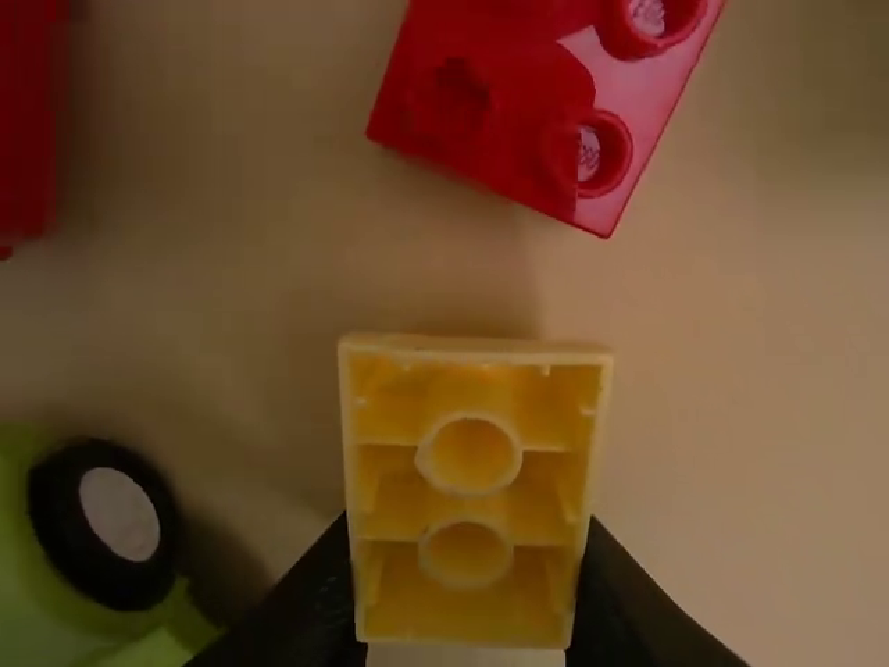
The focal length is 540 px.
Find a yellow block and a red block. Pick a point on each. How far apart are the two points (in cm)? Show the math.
Yellow block: pixel (474, 505), depth ≈ 7.7 cm
Red block: pixel (542, 106), depth ≈ 6.2 cm
Difference across the image ≈ 5.1 cm
Depth difference = 7.7 − 6.2 = 1.5 cm
Total distance = √(difference across the image² + depth difference²) = √(5.1² + 1.5²) = 5.3 cm
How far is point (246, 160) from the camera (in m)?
0.081
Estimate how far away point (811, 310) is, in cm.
9.0
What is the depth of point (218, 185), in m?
0.083
